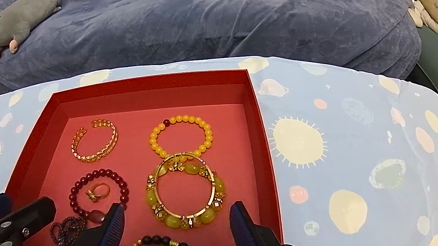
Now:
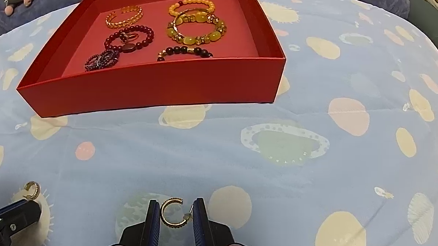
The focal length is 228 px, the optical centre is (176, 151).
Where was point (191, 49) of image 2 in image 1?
[175, 245]
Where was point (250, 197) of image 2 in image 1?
out of view
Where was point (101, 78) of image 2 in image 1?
out of view
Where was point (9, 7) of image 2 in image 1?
out of view
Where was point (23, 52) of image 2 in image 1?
out of view
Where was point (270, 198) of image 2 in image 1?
out of view
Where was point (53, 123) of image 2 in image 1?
out of view
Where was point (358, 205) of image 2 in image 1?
out of view
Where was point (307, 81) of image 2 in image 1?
out of view
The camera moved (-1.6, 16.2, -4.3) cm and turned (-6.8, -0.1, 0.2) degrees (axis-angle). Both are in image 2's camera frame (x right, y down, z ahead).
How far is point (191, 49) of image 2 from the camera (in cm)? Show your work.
Match in image 1: (175, 245)
Lens distortion: too large to triangulate
Depth by eye ≈ 22.3 cm
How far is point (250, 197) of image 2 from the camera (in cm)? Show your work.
Match in image 1: out of view, so can't triangulate
Depth by eye ≈ 14.7 cm
